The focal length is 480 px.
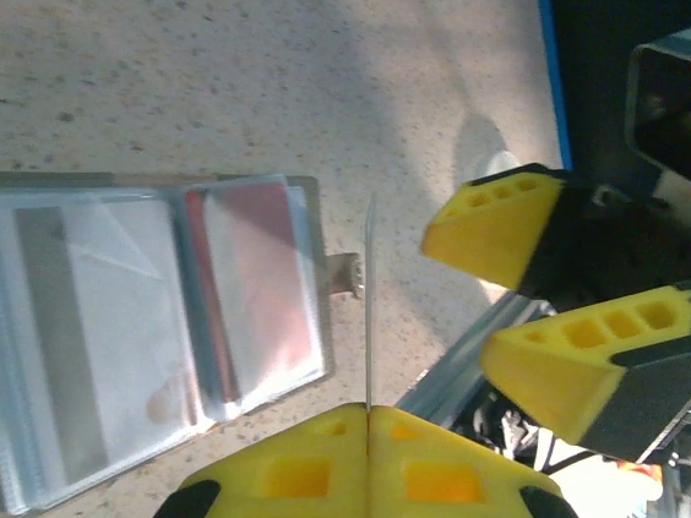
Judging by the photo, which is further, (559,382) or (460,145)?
(460,145)

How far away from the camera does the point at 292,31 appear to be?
0.24m

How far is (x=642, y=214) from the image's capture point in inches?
7.27

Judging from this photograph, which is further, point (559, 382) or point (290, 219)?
point (290, 219)

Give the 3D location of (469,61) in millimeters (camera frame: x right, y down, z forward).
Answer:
(104, -164, 392)

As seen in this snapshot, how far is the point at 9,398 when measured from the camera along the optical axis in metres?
0.14

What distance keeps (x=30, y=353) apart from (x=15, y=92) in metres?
0.08

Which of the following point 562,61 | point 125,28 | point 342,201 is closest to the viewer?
point 125,28

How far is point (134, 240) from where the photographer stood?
0.17 meters

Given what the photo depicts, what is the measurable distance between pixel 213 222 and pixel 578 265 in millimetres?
164

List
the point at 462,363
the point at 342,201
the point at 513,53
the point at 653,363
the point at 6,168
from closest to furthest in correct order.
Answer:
the point at 653,363 → the point at 6,168 → the point at 342,201 → the point at 462,363 → the point at 513,53

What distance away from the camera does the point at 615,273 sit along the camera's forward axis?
0.645ft

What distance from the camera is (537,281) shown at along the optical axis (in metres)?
0.23

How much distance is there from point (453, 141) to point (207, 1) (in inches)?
8.53

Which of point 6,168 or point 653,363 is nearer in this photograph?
point 653,363

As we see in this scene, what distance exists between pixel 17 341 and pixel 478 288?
0.32 meters

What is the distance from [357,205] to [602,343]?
0.537 ft

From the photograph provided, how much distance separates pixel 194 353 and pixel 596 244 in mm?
177

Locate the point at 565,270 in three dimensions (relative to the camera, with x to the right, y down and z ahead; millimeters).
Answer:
(106, 5, 225)

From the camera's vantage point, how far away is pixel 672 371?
12.9cm

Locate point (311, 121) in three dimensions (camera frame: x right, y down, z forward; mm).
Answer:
(-17, -71, 249)

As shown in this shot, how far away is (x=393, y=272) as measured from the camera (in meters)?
0.30

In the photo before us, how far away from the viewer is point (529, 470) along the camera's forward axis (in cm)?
6.6
